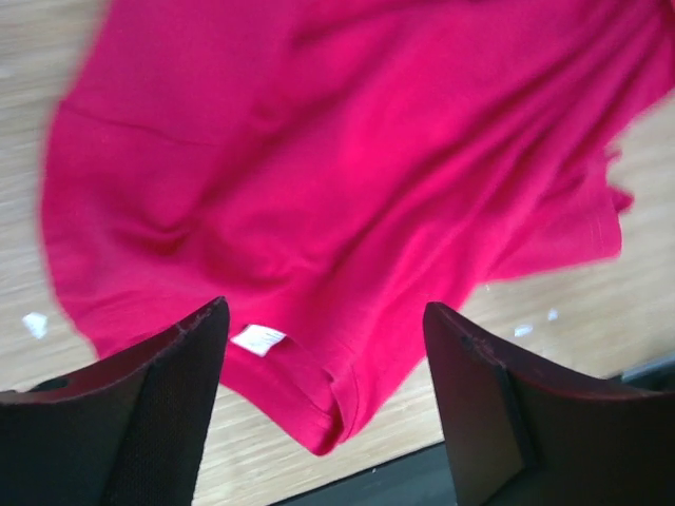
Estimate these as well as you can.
Find the depth of the red t-shirt located at (317, 158). Answer in a sentence. The z-distance from the camera to the red t-shirt located at (317, 158) is 9.1 inches.
So how far away from us is the spot at (33, 218) in this picture? Answer in a sentence. The depth of the spot at (33, 218) is 8.5 inches.
camera to the spot at (293, 214) longer than camera to the spot at (643, 278)? No
